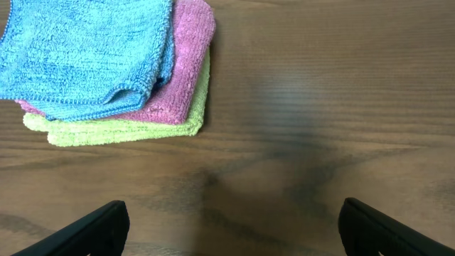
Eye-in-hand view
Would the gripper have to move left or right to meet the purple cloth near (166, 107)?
The purple cloth near (166, 107) lies to the gripper's left.
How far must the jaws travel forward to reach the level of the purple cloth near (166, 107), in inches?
For the fingertips to be even with the purple cloth near (166, 107), the arm must advance 3.5 inches.
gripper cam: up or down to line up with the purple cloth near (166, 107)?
In image space, the end effector points at the purple cloth near (166, 107) after moving up.
